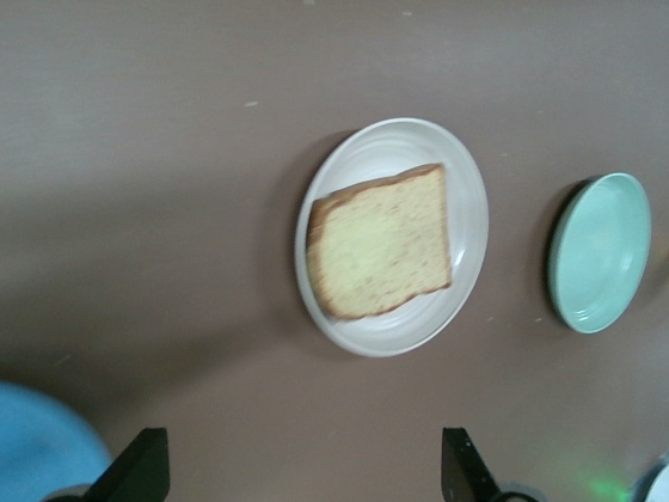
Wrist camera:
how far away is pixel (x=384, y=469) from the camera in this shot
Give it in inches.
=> 18.0 inches.
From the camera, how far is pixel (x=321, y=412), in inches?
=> 16.0 inches.
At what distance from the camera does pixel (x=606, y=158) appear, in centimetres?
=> 57.2 centimetres.
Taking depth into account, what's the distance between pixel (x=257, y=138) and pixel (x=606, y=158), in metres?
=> 0.460 metres.
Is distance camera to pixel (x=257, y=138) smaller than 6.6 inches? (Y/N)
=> N.
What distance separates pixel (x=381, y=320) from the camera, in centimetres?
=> 40.8 centimetres.
